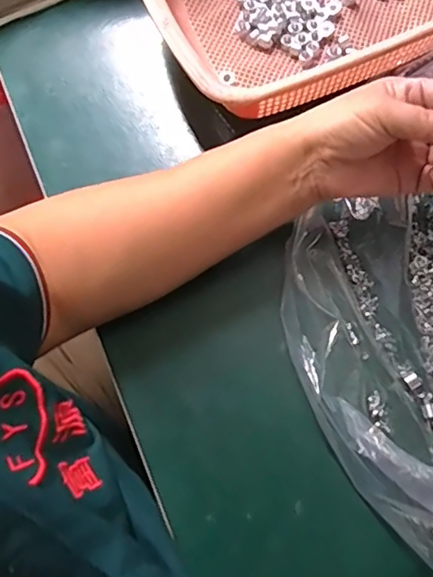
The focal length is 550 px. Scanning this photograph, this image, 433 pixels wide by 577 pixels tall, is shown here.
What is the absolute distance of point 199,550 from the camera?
39.1 cm

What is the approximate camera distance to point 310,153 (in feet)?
1.154

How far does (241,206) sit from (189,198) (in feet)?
0.115

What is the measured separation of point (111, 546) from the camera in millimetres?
248

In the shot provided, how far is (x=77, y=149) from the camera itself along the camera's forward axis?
1.535 ft

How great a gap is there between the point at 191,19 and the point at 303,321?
29.0 centimetres

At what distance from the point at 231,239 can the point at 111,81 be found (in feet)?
0.683

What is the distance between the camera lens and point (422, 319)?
401 millimetres

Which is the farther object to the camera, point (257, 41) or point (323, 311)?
point (257, 41)

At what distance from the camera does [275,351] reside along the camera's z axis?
1.364ft

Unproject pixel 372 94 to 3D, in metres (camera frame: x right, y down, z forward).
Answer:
(0.102, -0.128, 0.342)

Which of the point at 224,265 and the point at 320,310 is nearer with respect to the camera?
the point at 320,310

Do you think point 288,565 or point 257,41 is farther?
point 257,41

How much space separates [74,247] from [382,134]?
0.209 m

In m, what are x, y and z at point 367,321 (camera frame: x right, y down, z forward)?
(0.114, 0.024, 0.408)

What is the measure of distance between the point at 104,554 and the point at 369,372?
0.735 feet

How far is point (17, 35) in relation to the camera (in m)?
0.502

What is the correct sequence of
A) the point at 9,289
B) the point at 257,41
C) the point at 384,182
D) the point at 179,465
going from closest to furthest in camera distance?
the point at 9,289 → the point at 384,182 → the point at 179,465 → the point at 257,41

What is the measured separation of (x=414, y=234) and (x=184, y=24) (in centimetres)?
27.4

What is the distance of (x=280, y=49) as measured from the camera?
1.515 feet

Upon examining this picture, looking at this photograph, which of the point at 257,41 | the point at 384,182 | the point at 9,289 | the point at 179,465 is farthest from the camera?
the point at 257,41

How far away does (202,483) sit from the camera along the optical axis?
15.92 inches

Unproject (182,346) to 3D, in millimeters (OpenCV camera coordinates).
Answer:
(-24, 42, 425)
